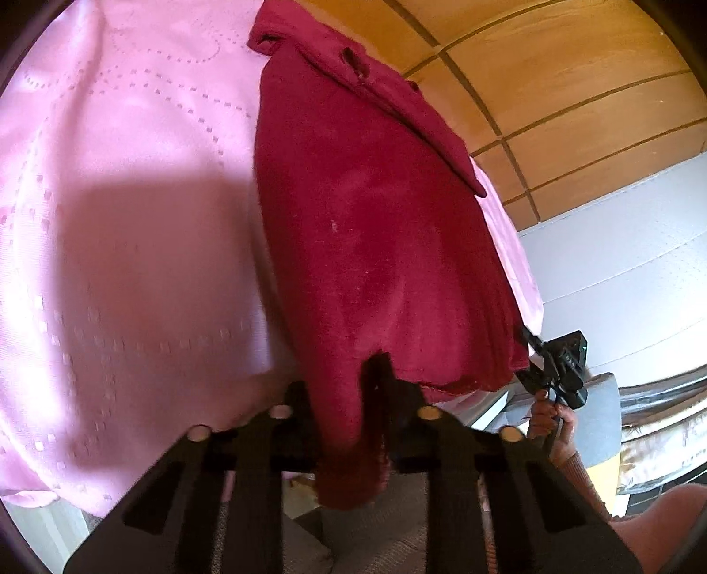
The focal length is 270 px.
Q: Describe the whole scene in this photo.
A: A dark red piece of fabric, which looks like a garment, lies on a shiny pink cloth with a pattern of small marks. Black gripper jaws are at the bottom of the view, and on the right a person's hand holds another black device near the fabric's edge. Brown panels with dark lines and a pale surface are visible in the background.
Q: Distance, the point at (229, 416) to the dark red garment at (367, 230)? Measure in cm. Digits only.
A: 13
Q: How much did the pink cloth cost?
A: The photo doesn't show what the pink cloth cost, so I can't tell.
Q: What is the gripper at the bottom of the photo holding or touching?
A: Part of the dark red fabric
